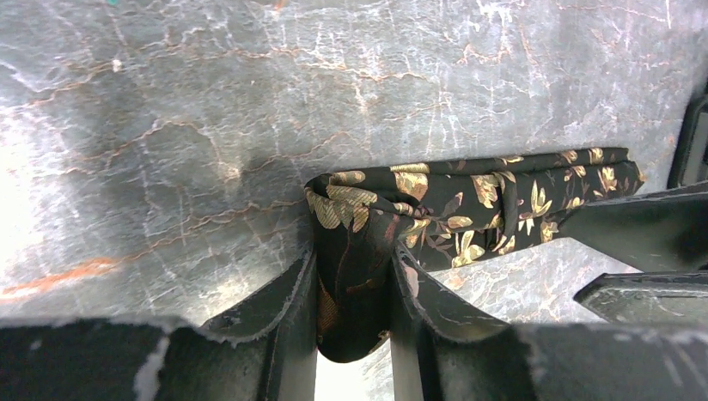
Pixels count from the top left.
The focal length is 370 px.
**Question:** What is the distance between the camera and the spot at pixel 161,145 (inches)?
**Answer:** around 4.9 in

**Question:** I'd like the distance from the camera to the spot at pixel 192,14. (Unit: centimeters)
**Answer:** around 12.4 cm

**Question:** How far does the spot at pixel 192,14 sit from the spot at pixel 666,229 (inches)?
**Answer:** around 7.6 in

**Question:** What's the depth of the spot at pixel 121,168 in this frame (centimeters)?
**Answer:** around 12.0 cm

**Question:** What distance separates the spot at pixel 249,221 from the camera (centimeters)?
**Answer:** around 14.9 cm

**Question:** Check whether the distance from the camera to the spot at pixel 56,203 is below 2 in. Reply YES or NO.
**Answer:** NO

